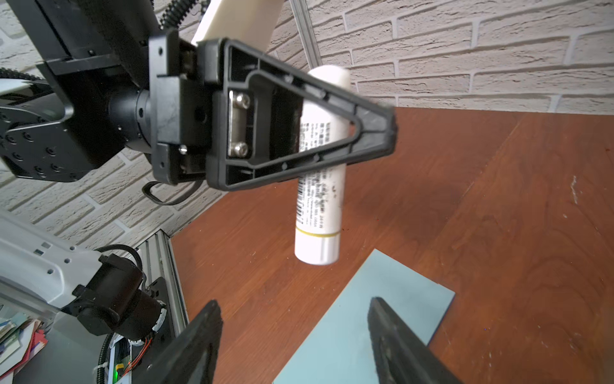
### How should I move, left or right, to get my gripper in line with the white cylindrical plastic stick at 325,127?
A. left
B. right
B

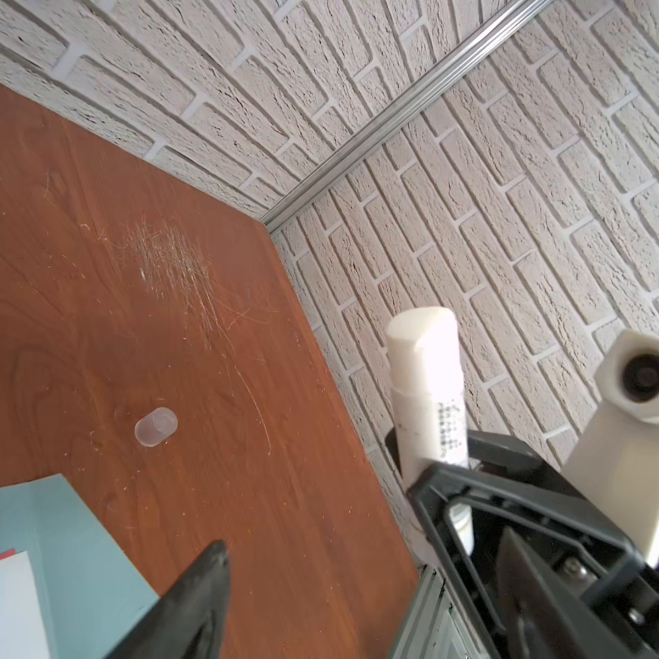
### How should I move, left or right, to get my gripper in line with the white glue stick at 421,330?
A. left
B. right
B

